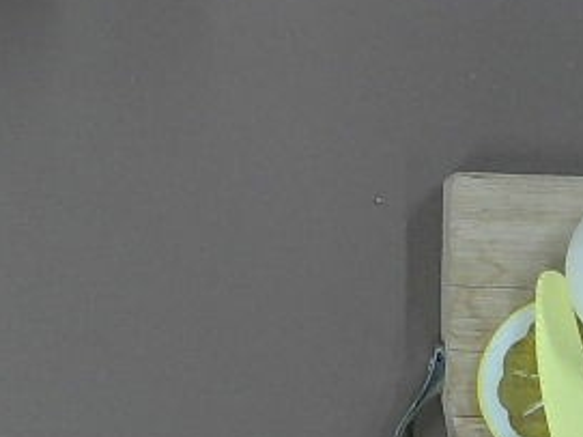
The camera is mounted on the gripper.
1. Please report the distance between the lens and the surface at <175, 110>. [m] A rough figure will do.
0.37
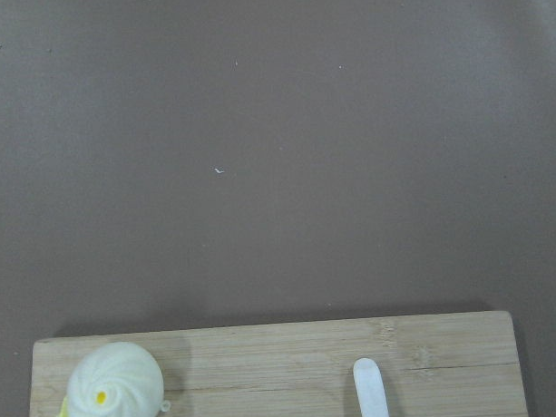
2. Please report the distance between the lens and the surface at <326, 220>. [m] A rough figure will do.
0.32
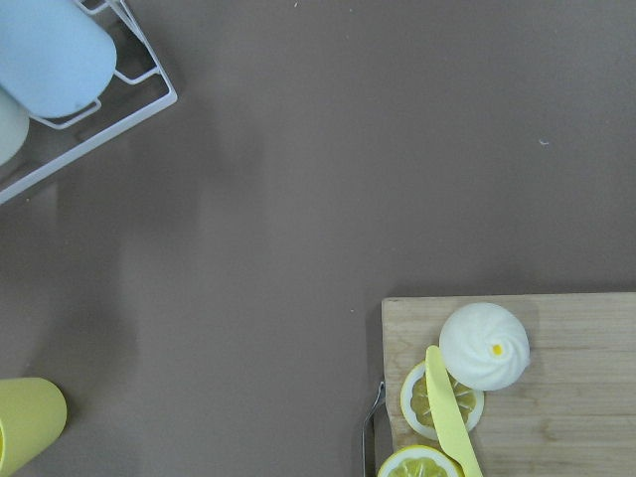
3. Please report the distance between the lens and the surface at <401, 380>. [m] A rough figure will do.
0.34
